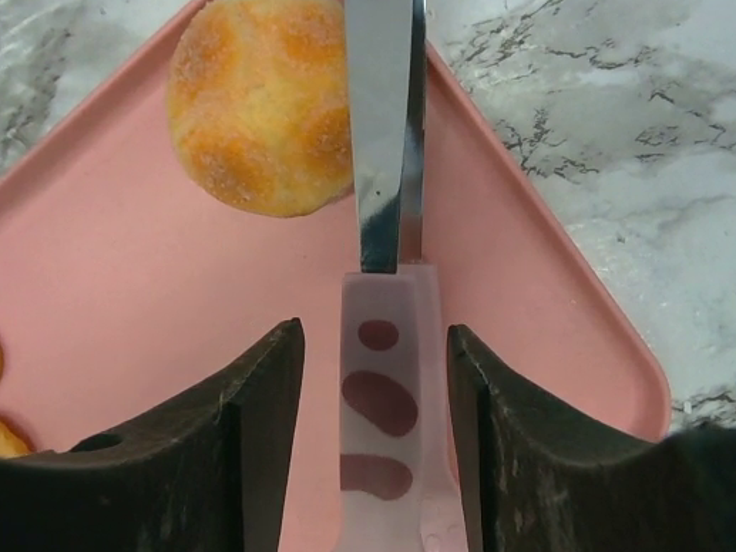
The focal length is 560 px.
### i need the depth for pixel x=59, y=97
[a] 20.0 cm
[b] 35.5 cm
[a]

### i need the depth for pixel x=157, y=343
[a] 12.2 cm
[b] 21.6 cm
[b]

### i need the depth for pixel x=204, y=179
[a] 16.7 cm
[b] 8.4 cm
[a]

### i need the depth for pixel x=90, y=235
[a] 14.0 cm
[b] 20.8 cm
[b]

### i need the depth for pixel x=292, y=335
[a] 5.8 cm
[b] 13.7 cm
[c] 8.9 cm
[b]

### i need the depth for pixel x=558, y=115
[a] 18.3 cm
[b] 9.4 cm
[a]

### Estimate how far from the lens pixel x=332, y=80 is.
[a] 2.9 cm
[b] 5.1 cm
[c] 15.4 cm
[d] 8.8 cm
[c]

